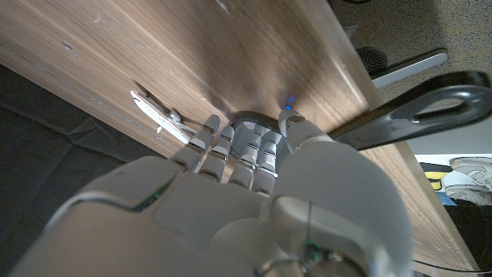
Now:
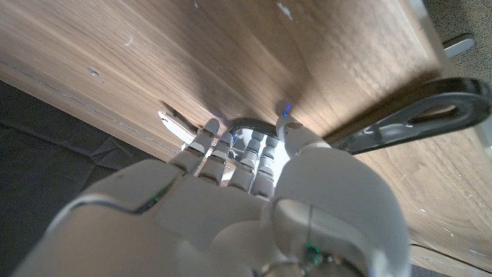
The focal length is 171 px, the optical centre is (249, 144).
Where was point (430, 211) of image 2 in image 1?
hidden
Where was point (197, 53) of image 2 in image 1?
[160, 36]
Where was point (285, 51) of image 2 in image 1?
[231, 41]
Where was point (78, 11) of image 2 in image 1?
out of view
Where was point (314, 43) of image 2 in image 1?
[252, 37]
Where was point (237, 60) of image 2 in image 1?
[194, 46]
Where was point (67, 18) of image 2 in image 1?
out of view
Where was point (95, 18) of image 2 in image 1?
out of view
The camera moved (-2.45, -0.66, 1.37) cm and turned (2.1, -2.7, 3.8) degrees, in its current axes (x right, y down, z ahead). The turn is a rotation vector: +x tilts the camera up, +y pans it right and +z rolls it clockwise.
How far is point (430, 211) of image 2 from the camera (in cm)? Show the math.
Match in image 1: hidden, so can't triangulate
Depth ≈ 14.9 cm
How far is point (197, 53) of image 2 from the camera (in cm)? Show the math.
Match in image 1: (160, 36)
Lens distortion: small, but non-square pixels can throw off triangulation
Depth ≈ 9.6 cm
